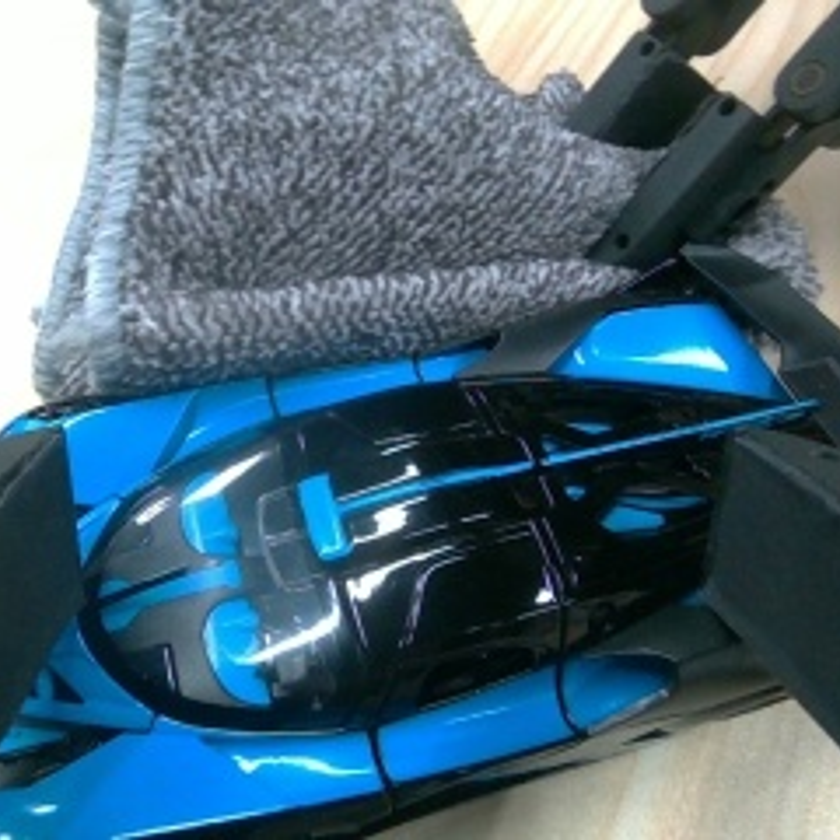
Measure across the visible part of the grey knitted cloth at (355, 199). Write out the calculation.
Real span ~ 9.5 cm
Endpoints: (82, 199), (624, 199)
Span in pixels = 624 - 82 = 542 px
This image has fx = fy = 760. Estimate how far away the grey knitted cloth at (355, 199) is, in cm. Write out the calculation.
Distance = focal length * real span / span in pixels = 760 * 9.5 / 542 = 13.3 cm
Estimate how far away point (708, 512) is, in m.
0.105
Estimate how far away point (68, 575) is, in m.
0.090
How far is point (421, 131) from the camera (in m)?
0.122
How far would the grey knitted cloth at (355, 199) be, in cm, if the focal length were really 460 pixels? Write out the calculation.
Distance = focal length * real span / span in pixels = 460 * 9.5 / 542 = 8.1 cm
